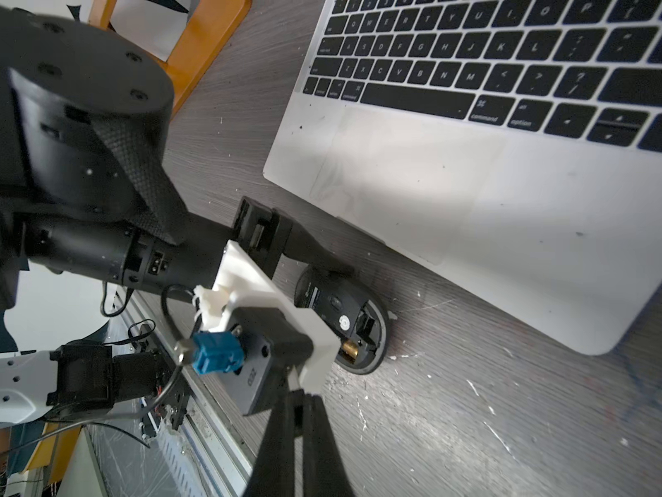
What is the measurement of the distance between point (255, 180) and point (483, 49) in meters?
0.248

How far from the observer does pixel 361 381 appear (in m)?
0.226

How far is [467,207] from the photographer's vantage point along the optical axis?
193mm

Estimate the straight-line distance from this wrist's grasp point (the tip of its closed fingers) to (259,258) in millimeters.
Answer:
94

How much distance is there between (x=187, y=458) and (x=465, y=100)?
476mm

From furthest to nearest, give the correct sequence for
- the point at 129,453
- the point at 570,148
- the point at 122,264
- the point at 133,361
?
the point at 129,453 > the point at 133,361 > the point at 570,148 > the point at 122,264

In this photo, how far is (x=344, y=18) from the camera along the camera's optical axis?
10.99 inches

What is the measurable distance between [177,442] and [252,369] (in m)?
0.387

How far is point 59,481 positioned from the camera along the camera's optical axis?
23.33 inches

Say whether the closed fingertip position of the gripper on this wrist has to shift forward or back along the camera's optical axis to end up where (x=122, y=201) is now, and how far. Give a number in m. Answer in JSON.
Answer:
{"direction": "forward", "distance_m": 0.021}

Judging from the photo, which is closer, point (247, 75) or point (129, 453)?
point (247, 75)

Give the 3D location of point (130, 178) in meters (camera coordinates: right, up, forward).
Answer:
(-0.082, 0.027, 0.106)

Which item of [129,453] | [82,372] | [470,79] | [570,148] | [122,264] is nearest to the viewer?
[122,264]

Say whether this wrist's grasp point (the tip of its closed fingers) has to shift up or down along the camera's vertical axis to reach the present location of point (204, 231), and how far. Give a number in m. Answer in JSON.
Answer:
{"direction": "up", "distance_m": 0.061}

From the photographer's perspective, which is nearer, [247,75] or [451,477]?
[451,477]

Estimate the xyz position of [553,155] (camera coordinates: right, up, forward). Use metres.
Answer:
(0.124, 0.049, 0.170)

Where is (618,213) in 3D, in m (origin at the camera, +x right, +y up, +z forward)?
(0.140, 0.016, 0.153)

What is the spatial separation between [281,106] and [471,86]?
210 millimetres

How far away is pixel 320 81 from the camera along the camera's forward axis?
289 mm

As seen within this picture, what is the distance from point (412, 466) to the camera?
19.7cm

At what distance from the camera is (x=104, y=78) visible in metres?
0.091

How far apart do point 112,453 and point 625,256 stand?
0.755m

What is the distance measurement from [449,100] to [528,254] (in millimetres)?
111

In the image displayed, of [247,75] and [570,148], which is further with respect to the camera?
[247,75]

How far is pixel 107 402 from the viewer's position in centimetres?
34.0

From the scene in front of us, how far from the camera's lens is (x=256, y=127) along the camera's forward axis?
0.354m

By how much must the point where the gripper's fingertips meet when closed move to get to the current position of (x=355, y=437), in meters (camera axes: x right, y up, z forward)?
(0.027, -0.089, 0.129)
